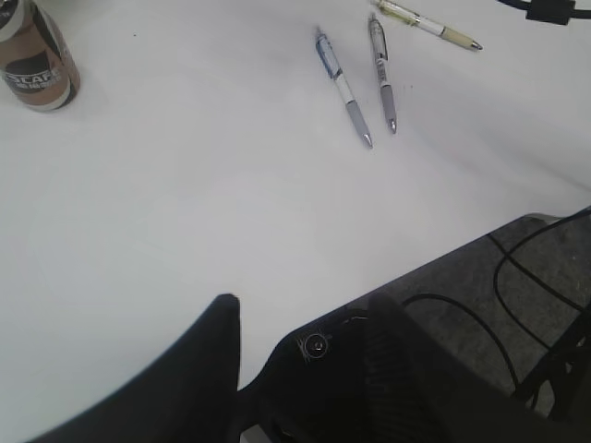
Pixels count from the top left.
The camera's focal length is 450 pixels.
From the camera's viewpoint, is point [499, 425] closer in than the white desk seen at [185, 202]? Write 1 for yes and 0 for no. 1
Camera-wise, point [542, 125] or point [269, 225], which is closer? Point [269, 225]
Depth-wise, point [120, 192] or point [404, 92]: which comes first? Point [120, 192]
Taking 120 inches as the threshold, is point [537, 256] beyond it from the camera? Write 1 for yes and 0 for no. 0
Report the point-to-point distance between point [542, 125] and the white desk seen at [185, 202]. I need it in inches. 16.8 inches
I'd like the distance from the camera to point [225, 73]. I need it in inches. 18.5 inches
